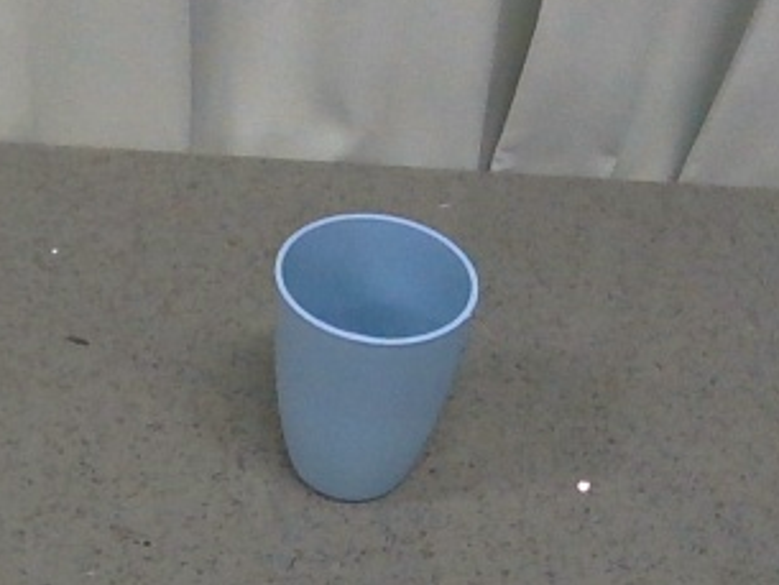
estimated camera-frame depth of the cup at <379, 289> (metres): 0.439
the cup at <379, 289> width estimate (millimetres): 70
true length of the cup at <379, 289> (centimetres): 11.6
